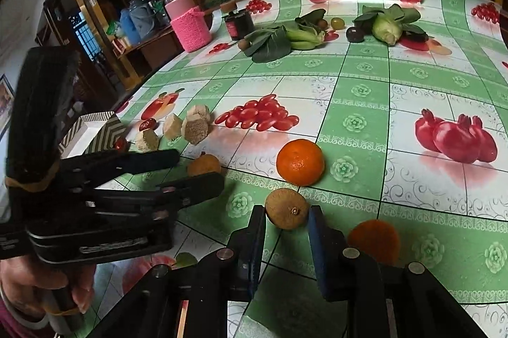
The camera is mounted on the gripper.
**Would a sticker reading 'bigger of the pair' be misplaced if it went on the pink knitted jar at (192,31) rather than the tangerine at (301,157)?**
No.

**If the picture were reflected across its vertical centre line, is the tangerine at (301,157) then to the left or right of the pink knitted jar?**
Left.

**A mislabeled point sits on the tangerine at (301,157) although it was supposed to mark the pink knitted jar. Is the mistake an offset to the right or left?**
Right.

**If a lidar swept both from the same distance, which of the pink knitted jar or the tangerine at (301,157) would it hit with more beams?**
The pink knitted jar.

